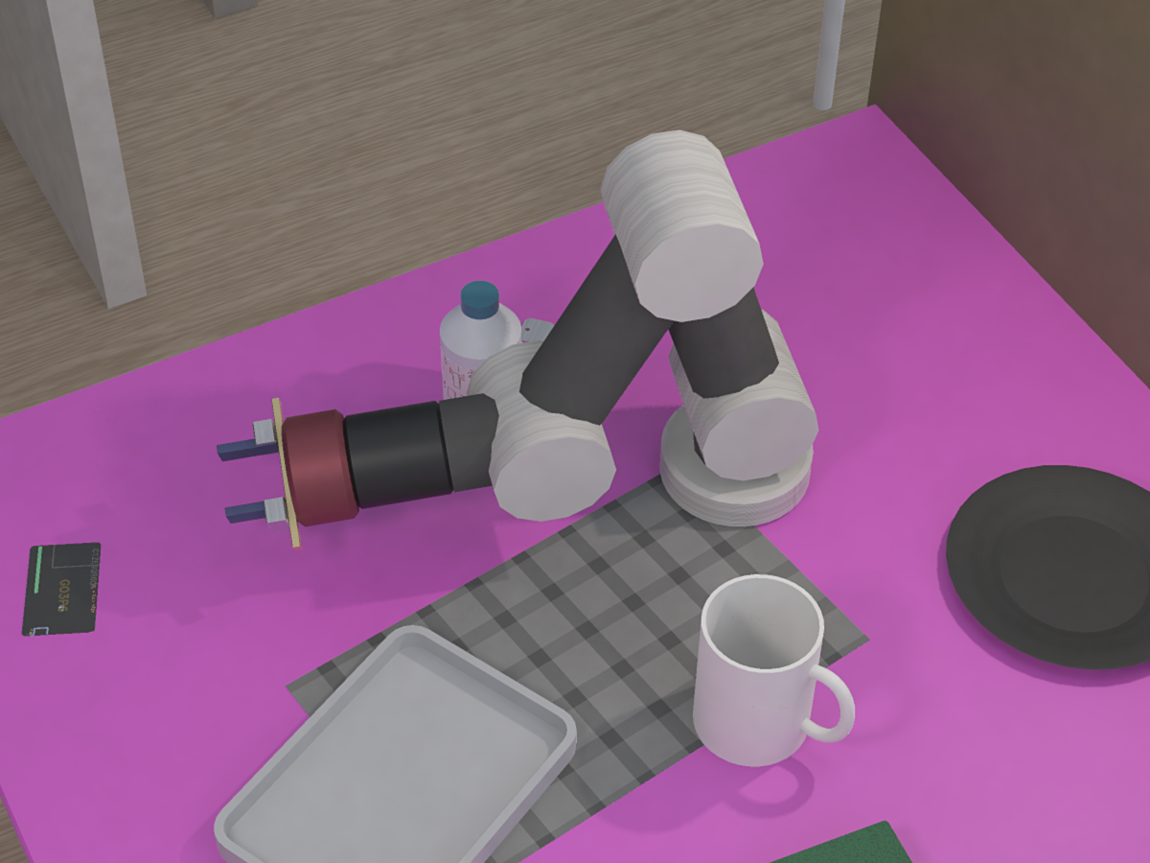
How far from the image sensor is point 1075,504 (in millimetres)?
1755

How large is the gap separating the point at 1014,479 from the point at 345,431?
0.530 metres

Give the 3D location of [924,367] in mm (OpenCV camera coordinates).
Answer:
(290, -53, 1863)

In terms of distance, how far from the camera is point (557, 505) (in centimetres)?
165.1

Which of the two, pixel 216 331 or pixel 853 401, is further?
pixel 216 331

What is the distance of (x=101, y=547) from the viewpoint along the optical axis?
5.660 ft

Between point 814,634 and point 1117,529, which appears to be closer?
point 814,634

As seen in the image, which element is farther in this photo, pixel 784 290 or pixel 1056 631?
pixel 784 290

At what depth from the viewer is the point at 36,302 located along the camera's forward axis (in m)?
3.024

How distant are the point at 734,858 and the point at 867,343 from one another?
514 mm

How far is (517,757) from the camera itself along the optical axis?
1.598 m

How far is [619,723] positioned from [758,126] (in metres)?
1.804

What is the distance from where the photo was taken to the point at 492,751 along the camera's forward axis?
5.252ft

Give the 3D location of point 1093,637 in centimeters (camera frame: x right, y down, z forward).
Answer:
(38.7, 15.3, 167.1)

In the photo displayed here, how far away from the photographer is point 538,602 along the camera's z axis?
5.557 ft

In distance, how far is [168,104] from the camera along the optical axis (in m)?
3.300

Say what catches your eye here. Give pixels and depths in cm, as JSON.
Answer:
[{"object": "plate", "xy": [1058, 565], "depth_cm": 172.0}, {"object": "card", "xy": [61, 589], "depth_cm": 169.7}]

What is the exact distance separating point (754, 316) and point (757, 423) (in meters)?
0.090
